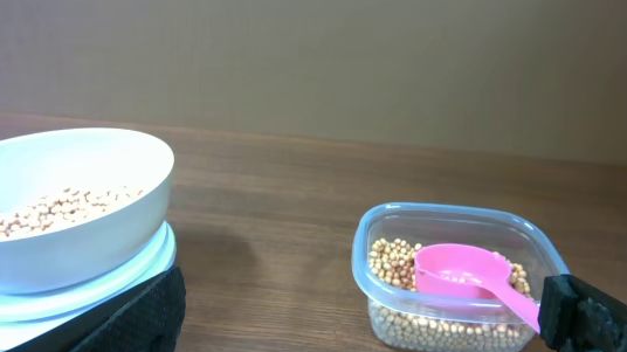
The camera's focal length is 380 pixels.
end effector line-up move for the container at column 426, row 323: Right 3.9 cm, down 14.7 cm.
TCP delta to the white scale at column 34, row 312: Left 22.4 cm, down 13.1 cm, forward 11.1 cm.
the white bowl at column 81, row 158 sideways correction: Left 27.4 cm.
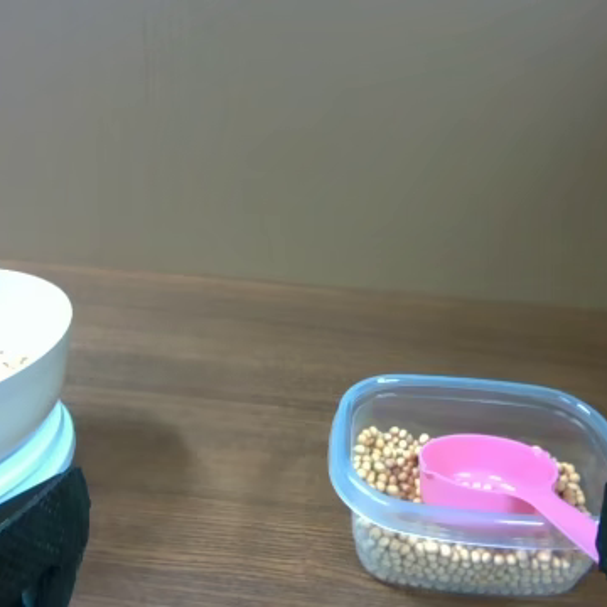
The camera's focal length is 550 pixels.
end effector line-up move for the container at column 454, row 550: Right 4.8 cm, down 14.7 cm.
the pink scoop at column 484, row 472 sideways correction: Right 7.5 cm.
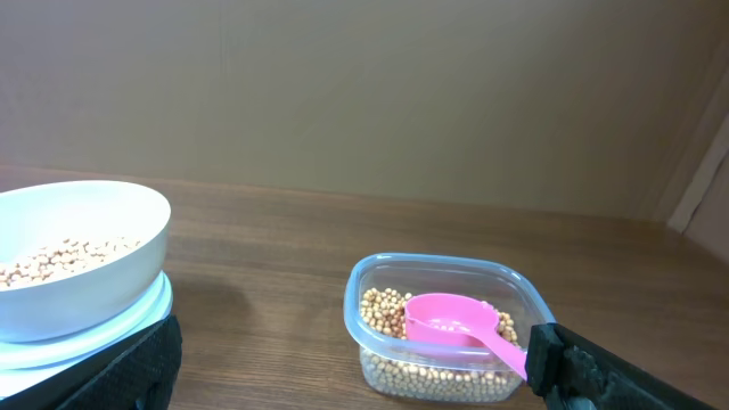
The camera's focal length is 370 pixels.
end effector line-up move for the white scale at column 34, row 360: Left 22.4 cm, down 13.1 cm.
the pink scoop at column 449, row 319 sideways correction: Right 7.5 cm.
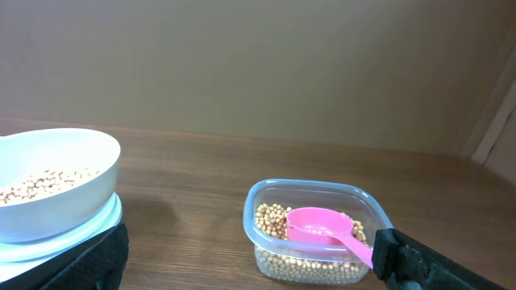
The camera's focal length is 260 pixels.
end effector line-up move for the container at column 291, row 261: Right 3.6 cm, down 14.6 cm.
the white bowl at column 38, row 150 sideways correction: Left 29.1 cm.
